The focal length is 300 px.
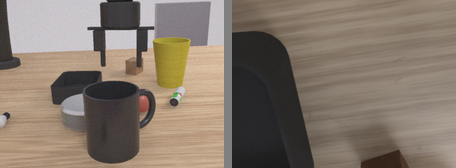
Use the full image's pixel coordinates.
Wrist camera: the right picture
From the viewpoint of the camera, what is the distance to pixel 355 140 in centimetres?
19.9

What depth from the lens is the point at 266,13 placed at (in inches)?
6.21

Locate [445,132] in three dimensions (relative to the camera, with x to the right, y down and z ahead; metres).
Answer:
(0.066, 0.031, 0.191)

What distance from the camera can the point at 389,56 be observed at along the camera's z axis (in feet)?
0.54

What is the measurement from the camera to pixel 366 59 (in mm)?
168

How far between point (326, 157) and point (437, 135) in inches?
3.02

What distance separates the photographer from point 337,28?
15.9cm

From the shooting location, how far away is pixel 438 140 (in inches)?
7.68

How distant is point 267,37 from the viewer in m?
0.16

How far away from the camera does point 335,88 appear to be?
7.03 inches

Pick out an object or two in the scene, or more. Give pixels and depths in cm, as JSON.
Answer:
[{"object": "tray", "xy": [243, 131], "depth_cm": 19.7}]

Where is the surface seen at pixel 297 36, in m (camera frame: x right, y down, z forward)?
(-0.024, -0.025, 0.163)
